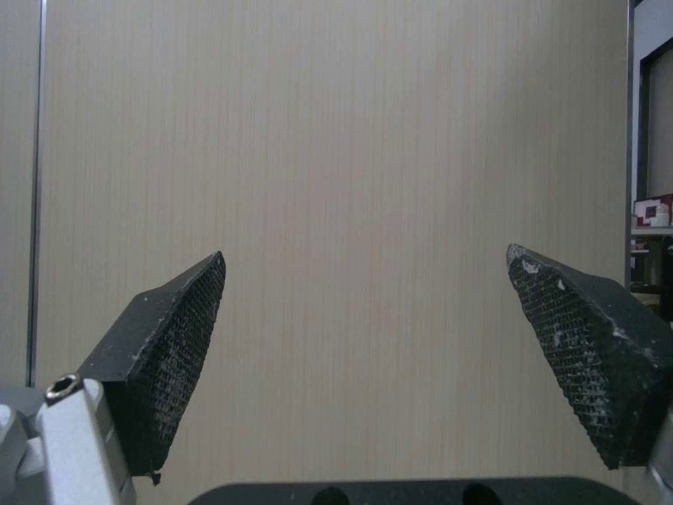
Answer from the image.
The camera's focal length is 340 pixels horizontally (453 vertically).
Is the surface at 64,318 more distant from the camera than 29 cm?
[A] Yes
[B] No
[A]
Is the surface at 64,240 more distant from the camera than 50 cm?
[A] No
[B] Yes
[B]
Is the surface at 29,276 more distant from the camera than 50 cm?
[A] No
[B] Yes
[B]
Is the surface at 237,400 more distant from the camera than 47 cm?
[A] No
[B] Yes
[B]
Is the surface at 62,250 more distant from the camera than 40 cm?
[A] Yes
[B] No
[A]
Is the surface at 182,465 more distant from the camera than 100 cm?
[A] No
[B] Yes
[A]
